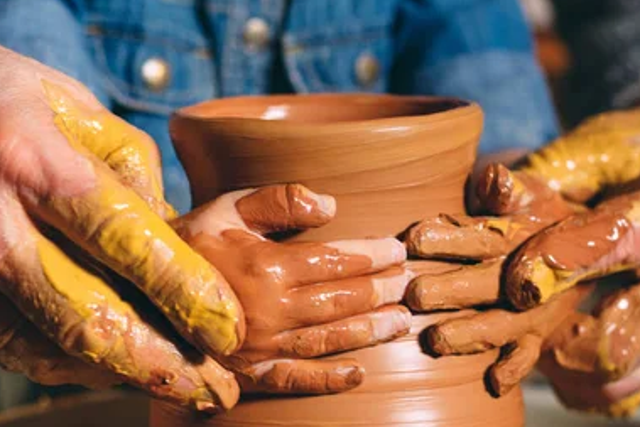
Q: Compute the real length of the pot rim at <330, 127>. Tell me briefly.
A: It's 12.5 cm long.
